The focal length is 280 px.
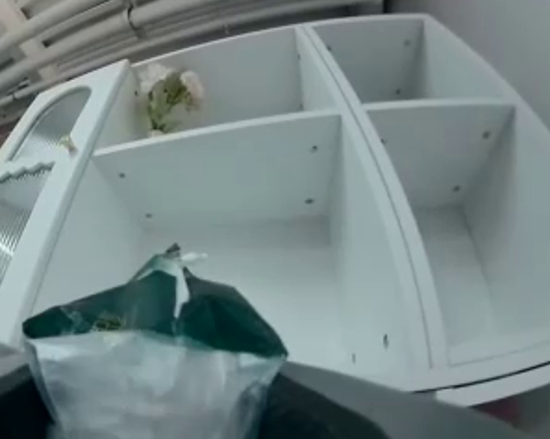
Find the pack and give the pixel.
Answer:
(154, 349)

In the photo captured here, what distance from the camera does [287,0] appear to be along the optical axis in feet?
3.623

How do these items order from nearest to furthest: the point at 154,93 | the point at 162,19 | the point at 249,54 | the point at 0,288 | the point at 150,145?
1. the point at 0,288
2. the point at 150,145
3. the point at 154,93
4. the point at 249,54
5. the point at 162,19

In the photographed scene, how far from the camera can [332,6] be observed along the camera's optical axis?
3.710 feet

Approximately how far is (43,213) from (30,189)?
0.107 m

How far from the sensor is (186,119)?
2.069ft

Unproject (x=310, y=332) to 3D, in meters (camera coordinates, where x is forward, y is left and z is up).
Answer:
(0.485, -0.067, -0.188)

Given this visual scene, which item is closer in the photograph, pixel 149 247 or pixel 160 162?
pixel 160 162

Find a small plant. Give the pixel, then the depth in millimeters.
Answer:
(165, 91), 533 millimeters

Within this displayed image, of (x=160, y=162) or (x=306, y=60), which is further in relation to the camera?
(x=306, y=60)

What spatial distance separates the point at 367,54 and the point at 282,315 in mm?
614

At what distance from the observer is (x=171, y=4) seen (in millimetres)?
968

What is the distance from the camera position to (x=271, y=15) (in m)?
1.133

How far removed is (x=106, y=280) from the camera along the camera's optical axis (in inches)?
16.38

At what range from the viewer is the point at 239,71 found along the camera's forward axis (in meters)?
0.652

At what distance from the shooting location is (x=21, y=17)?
988mm

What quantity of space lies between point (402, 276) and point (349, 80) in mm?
585

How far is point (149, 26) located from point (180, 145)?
109.8 centimetres

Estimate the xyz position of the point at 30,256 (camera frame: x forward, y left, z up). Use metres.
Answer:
(0.258, 0.299, -0.053)
